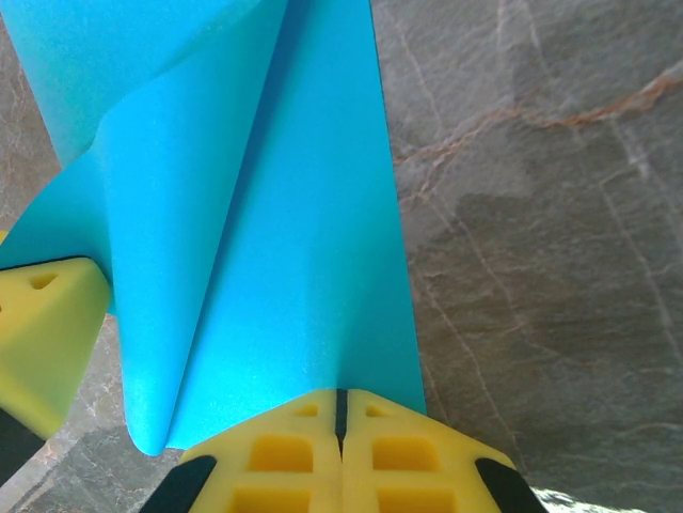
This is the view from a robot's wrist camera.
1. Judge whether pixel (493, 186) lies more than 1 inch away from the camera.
yes
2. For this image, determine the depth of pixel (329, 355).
around 9.0 centimeters
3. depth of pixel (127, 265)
around 10.8 centimeters
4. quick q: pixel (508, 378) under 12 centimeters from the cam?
yes
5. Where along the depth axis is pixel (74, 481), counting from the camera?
around 19.7 centimeters
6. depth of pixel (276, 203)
around 8.3 centimeters
